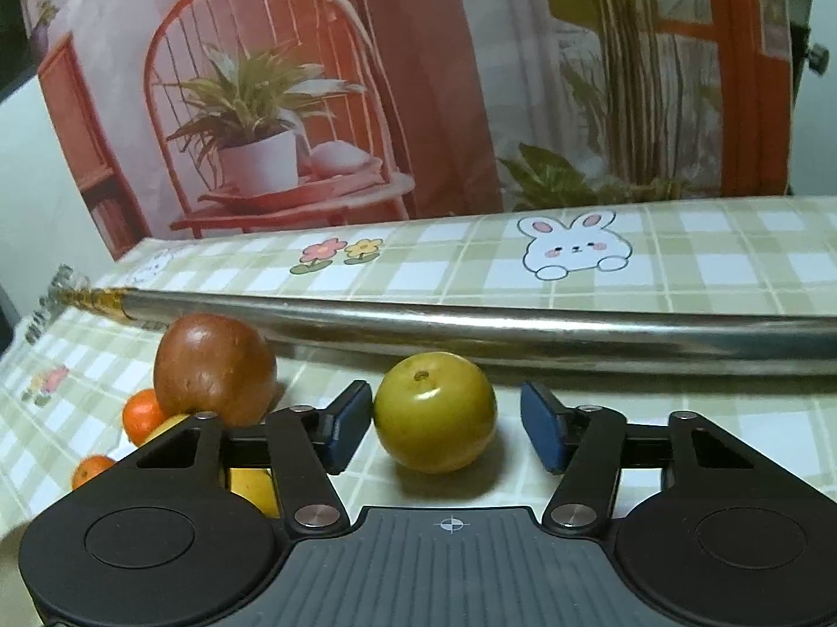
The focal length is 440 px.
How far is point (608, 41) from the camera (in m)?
0.39
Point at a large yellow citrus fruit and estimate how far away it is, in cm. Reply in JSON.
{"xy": [435, 403], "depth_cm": 12.7}
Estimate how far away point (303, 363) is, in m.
0.23
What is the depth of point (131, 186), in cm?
62.7
